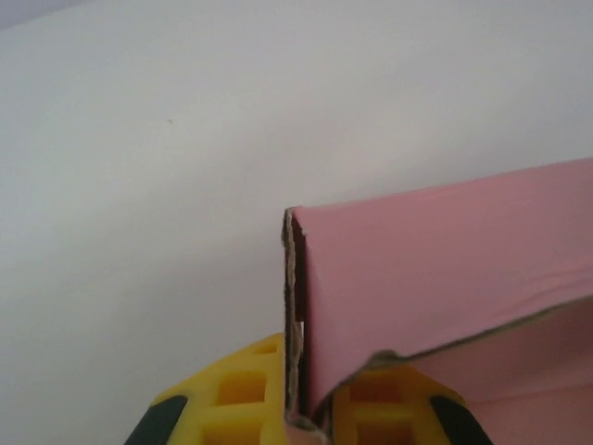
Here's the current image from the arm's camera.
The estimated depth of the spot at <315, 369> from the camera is 3 inches.
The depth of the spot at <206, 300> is 6 inches.
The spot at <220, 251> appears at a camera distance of 7 inches.
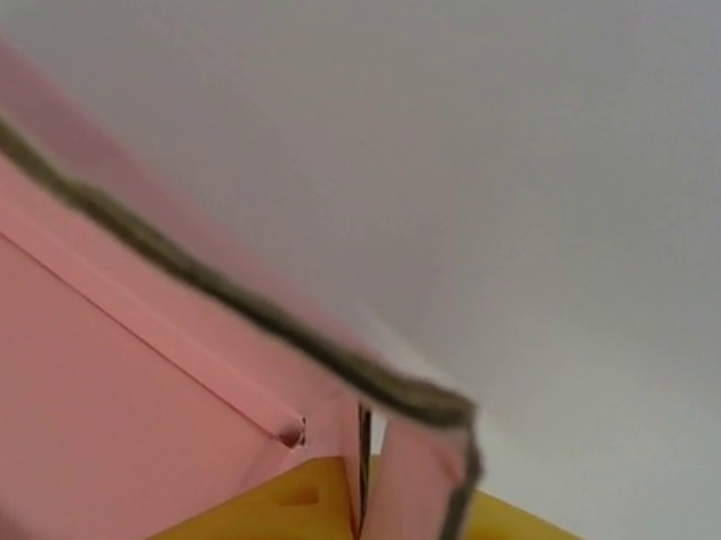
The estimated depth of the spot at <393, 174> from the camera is 8 inches.
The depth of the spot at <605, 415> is 8 inches.
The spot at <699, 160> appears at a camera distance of 8 inches.
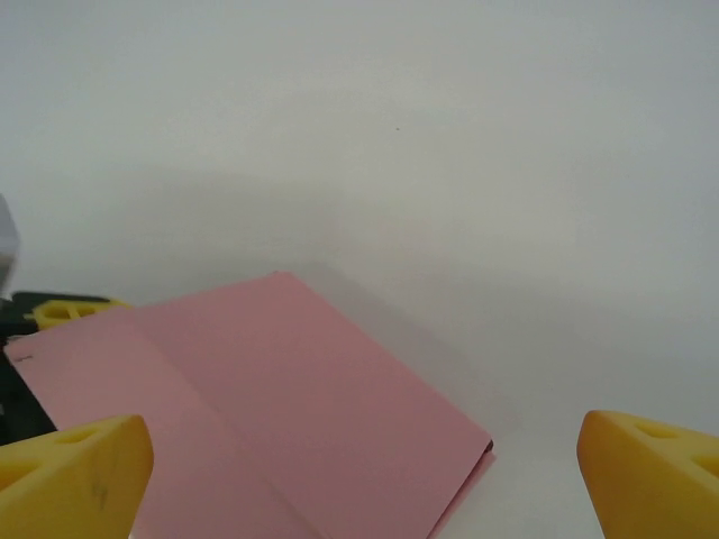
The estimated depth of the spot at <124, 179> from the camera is 15 inches.
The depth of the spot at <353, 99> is 15 inches.
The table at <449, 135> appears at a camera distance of 14 inches.
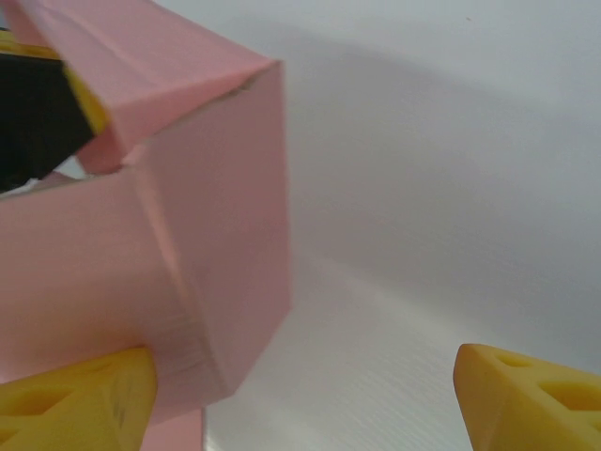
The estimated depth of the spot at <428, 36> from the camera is 12 inches.
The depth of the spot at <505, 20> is 11 inches.
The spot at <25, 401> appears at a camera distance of 3 inches.
